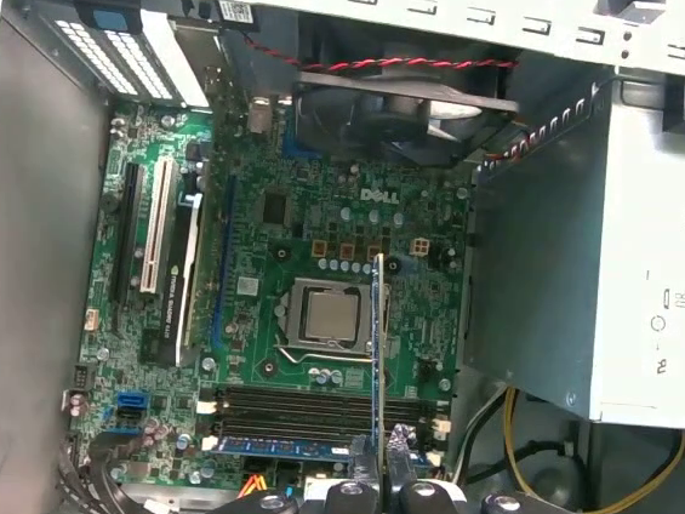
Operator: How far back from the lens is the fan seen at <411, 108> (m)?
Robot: That's 0.216 metres.
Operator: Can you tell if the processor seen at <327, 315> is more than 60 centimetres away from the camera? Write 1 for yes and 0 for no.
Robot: 0
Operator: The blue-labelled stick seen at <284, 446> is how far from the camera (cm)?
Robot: Maybe 29.7 centimetres.
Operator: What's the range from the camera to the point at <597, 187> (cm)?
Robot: 20.0 centimetres, roughly.
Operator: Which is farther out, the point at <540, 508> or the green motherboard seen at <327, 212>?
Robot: The more distant is the green motherboard seen at <327, 212>.
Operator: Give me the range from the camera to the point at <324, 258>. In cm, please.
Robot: The depth is 32.2 centimetres.
